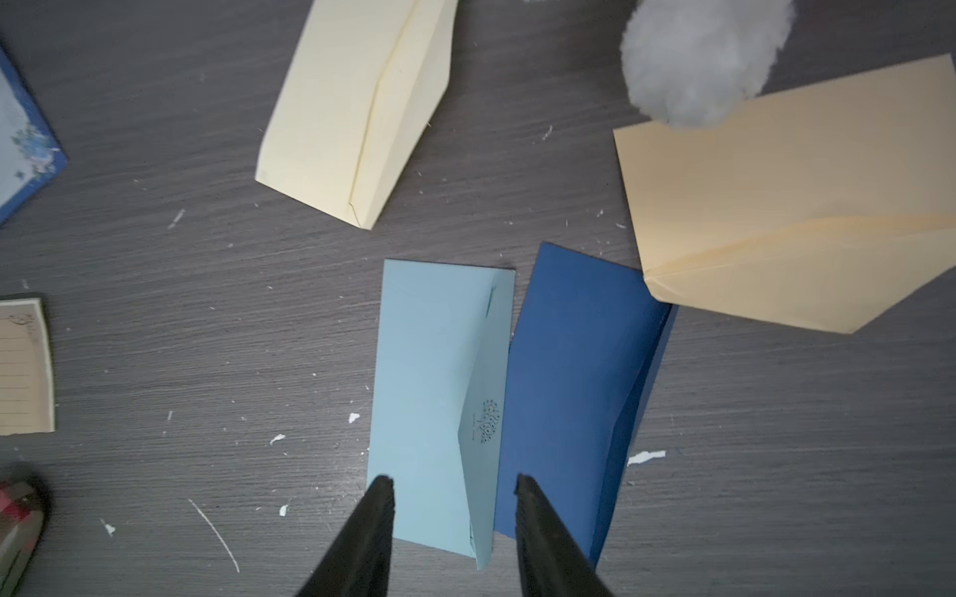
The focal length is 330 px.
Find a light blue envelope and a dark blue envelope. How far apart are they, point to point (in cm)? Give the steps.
Light blue envelope: at (446, 305), depth ≈ 27.1 cm
Dark blue envelope: at (592, 332), depth ≈ 25.3 cm
Gap in the image plane ≈ 11.3 cm
Depth gap = 27.1 - 25.3 = 1.8 cm
Total distance = √(gap in the image plane² + depth gap²) = √(11.3² + 1.8²) = 11.4 cm
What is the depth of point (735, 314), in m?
0.23
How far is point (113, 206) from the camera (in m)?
0.32
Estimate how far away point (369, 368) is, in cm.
28.4
